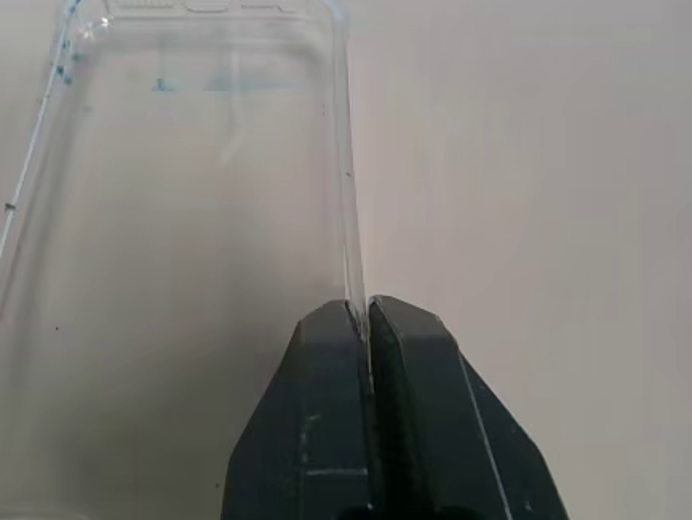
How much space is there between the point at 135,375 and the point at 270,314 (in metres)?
0.03

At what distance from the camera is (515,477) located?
0.06 m

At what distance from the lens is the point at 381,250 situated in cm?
11.9

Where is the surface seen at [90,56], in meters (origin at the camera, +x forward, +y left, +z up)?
(0.144, 0.059, 0.047)

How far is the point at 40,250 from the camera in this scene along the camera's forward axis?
0.380 feet

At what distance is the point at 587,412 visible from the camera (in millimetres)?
105

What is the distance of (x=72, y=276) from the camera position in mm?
113

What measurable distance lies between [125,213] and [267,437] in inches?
2.88

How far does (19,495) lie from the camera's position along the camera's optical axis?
0.09 metres

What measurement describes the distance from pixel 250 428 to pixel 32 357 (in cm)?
5.8

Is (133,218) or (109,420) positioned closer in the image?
(109,420)

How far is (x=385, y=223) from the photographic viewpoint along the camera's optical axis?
0.12 metres

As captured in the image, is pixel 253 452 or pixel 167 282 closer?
pixel 253 452

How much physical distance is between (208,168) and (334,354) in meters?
0.07

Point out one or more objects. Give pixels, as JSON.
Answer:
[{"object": "clear plastic phone case", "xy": [139, 279]}]

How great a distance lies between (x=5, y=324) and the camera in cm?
10.7

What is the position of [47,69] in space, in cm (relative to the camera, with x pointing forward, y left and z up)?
(13.6, 6.5, 4.2)

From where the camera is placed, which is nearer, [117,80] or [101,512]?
[101,512]
